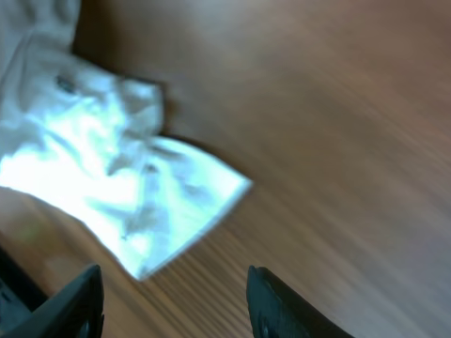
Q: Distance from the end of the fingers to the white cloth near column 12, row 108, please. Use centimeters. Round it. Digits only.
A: 23
